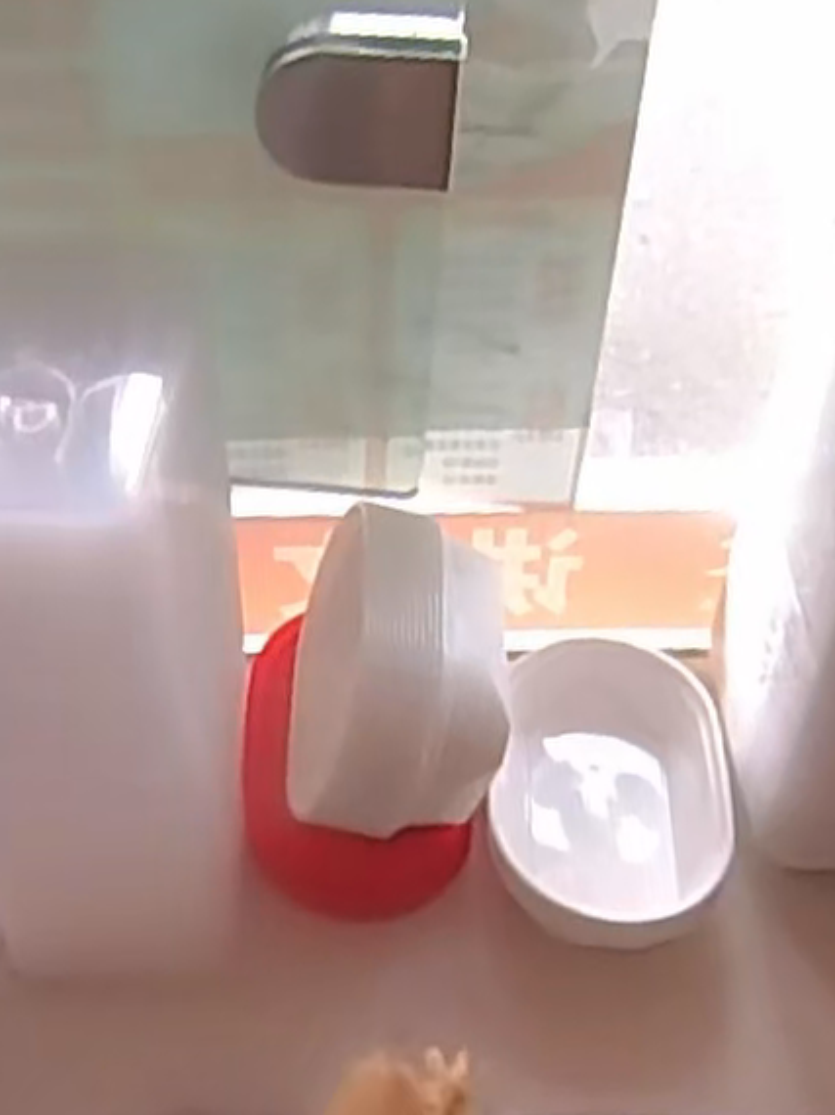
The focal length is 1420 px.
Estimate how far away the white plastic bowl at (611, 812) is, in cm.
74.6
